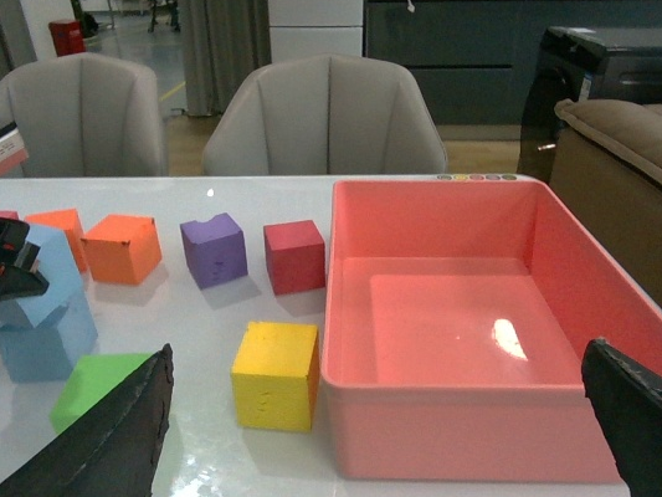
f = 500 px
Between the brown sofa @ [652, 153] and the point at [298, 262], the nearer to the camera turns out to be the point at [298, 262].
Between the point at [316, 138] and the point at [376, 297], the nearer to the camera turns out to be the point at [376, 297].
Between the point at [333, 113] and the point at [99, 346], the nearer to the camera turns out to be the point at [99, 346].
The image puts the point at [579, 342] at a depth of 19 inches.
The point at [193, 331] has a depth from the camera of 20 inches.
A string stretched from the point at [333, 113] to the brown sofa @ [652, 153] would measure 33 inches.
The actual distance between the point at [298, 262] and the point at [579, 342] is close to 11 inches.
